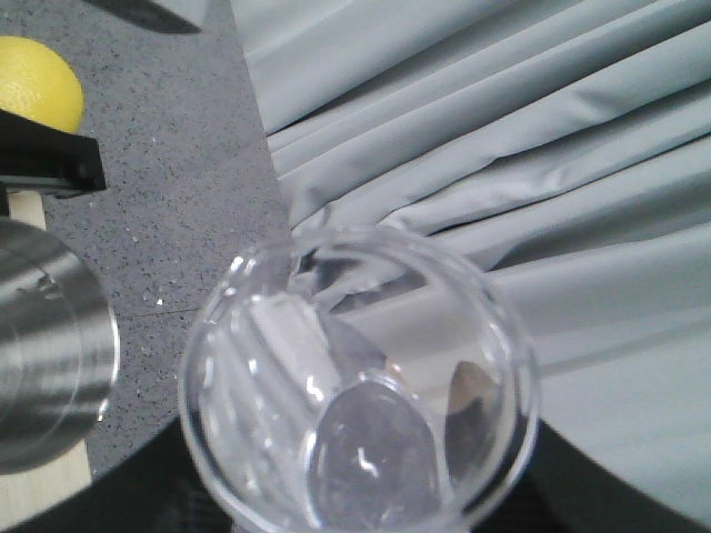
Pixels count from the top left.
est. distance the surface at <461, 416> to the surface at <444, 491> ... 1.3 cm
less depth (the curtain located at <533, 133> vs the surface at <461, 416>) ... the surface at <461, 416>
the surface at <288, 83> z distance from camera ... 65.9 cm
